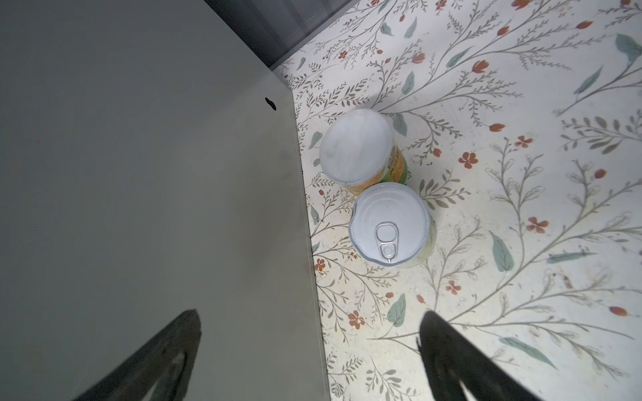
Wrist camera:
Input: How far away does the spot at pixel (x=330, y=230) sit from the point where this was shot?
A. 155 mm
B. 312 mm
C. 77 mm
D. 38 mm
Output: B. 312 mm
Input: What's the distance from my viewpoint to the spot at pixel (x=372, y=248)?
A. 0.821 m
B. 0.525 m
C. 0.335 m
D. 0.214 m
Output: D. 0.214 m
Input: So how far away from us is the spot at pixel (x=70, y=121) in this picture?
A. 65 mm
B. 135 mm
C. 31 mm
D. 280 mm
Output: B. 135 mm
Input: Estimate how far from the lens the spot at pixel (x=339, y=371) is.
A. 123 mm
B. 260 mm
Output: B. 260 mm
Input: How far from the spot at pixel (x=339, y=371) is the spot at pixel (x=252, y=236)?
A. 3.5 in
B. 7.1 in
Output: B. 7.1 in
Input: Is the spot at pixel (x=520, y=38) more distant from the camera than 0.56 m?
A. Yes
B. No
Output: B. No
